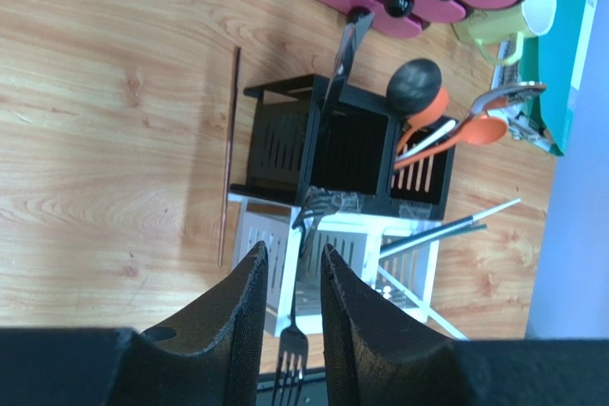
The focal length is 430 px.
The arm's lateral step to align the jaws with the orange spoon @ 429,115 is 11.4 centimetres right.
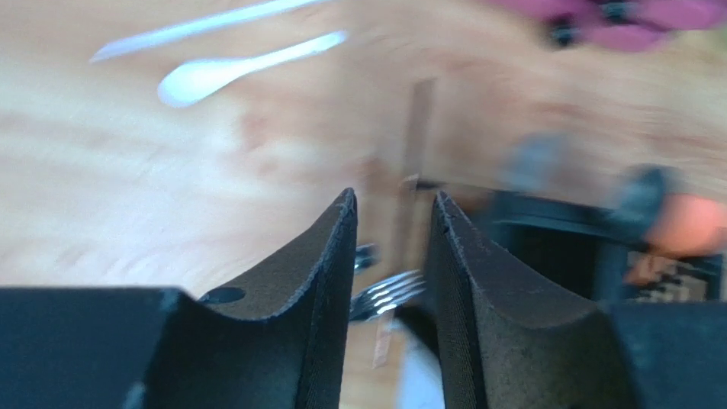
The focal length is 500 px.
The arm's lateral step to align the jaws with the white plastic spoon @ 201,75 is 14.1 centimetres left.
